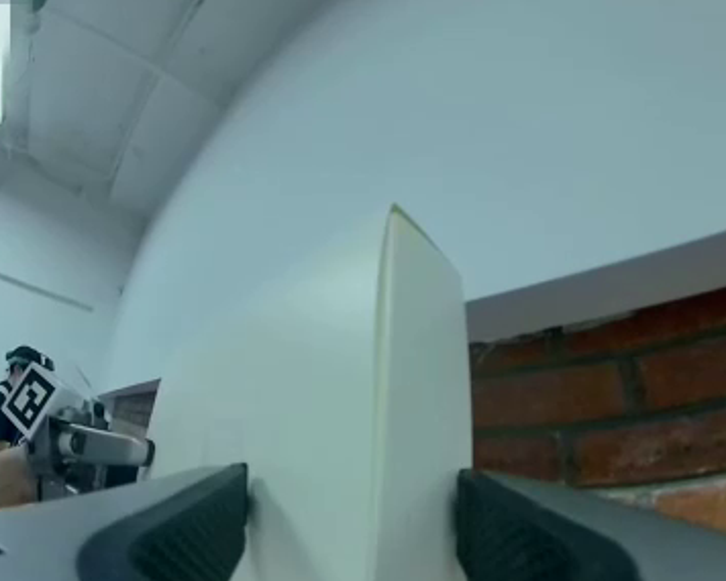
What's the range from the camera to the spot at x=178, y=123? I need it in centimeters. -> The spot at x=178, y=123 sits about 179.6 cm away.
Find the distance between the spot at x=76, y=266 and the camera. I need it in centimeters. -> 215.8 cm.
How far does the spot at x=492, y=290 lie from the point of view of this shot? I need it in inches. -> The spot at x=492, y=290 sits about 7.5 in away.
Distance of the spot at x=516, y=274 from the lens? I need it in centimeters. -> It's roughly 18.3 cm from the lens.
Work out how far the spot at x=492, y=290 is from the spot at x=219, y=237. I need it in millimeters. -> I'd say 617 mm.
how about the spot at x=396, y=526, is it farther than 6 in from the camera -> No
